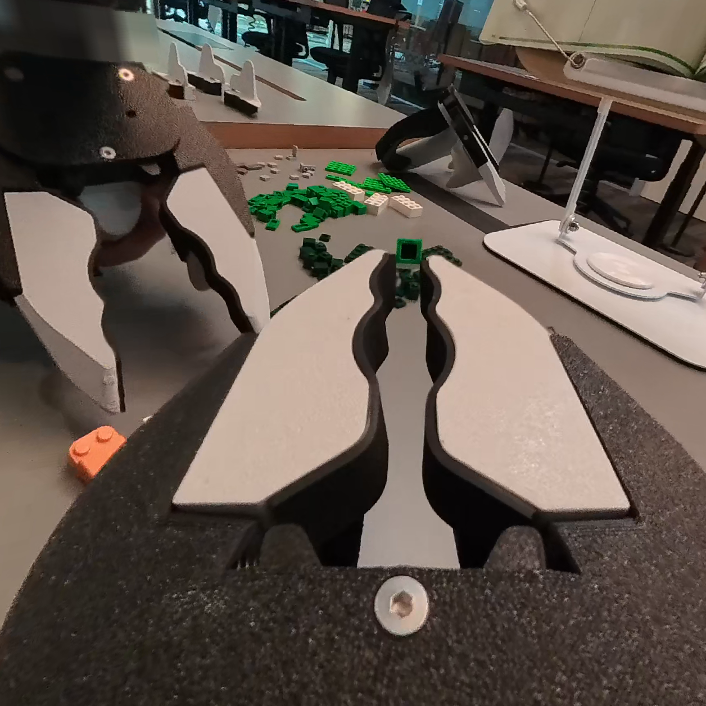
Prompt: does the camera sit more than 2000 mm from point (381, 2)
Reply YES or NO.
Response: YES.

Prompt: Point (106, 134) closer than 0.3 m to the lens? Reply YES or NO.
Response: YES.

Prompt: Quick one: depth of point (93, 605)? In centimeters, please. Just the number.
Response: 6

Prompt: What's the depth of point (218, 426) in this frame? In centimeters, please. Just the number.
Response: 8

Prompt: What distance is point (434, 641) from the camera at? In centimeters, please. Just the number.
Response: 5

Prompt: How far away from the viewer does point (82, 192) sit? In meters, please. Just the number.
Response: 0.21

